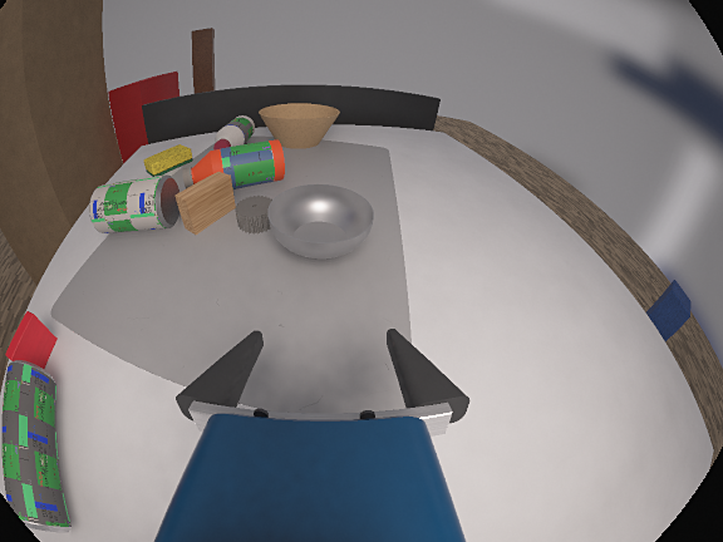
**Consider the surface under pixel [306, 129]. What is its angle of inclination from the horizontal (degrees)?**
approx. 62 degrees

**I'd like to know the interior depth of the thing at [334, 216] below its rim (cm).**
approx. 3.7 cm

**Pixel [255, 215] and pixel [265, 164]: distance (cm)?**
approx. 10.1 cm

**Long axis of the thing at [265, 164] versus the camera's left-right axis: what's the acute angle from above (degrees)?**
approx. 30 degrees

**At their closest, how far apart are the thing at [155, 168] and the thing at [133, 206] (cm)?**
approx. 11.6 cm

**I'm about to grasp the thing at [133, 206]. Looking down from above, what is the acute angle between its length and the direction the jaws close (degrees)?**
approx. 7 degrees

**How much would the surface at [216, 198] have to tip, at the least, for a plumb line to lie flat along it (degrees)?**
approx. 0 degrees

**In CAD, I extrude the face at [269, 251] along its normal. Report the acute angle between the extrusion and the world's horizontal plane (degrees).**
approx. 90 degrees

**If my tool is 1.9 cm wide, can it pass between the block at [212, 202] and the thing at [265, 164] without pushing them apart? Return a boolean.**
false

